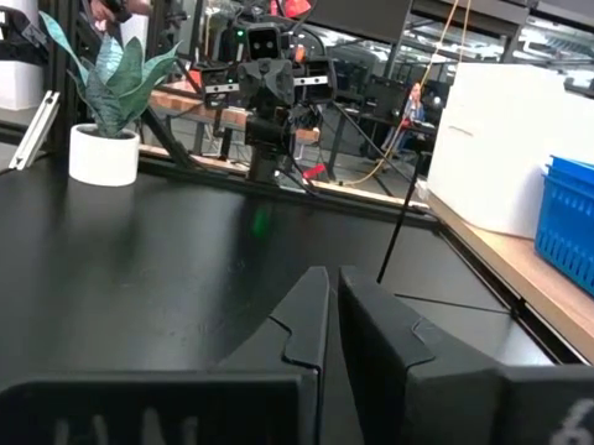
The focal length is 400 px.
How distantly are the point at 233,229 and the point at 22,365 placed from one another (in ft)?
0.997

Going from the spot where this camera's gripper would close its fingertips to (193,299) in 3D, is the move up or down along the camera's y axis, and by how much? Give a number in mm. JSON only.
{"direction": "down", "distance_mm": 55}

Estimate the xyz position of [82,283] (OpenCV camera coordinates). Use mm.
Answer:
(-196, 56, 370)

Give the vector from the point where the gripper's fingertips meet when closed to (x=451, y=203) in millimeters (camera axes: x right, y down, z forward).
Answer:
(119, -35, 232)

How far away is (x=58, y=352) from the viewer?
0.290 m

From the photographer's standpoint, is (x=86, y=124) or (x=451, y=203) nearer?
(x=451, y=203)

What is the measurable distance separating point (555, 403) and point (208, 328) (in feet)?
1.117

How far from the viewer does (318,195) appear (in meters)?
0.761

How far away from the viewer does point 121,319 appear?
0.338 metres

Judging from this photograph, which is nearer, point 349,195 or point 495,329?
point 495,329

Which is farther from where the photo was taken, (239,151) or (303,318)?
(239,151)

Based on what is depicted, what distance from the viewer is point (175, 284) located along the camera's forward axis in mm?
400

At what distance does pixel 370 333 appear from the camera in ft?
0.238

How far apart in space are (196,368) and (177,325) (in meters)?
0.053

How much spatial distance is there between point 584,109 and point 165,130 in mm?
666

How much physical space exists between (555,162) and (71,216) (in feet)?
1.610

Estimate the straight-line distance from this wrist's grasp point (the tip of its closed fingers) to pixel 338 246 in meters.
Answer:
0.461

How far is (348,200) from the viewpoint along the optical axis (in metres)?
0.779

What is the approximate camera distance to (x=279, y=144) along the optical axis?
29.05 inches

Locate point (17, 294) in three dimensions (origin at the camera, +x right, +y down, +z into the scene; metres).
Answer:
(-0.232, 0.060, 0.337)

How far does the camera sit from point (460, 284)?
1.777ft

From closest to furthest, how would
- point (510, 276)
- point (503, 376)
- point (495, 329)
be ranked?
point (503, 376) → point (510, 276) → point (495, 329)

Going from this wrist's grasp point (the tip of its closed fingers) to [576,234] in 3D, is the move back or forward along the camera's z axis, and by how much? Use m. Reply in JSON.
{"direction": "forward", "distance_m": 0.142}

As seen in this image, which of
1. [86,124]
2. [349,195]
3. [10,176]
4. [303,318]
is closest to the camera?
[303,318]

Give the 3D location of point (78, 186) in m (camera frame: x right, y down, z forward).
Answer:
(-0.305, -0.051, 0.566)

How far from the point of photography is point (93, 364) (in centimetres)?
28.8

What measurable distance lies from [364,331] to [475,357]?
2.2 cm
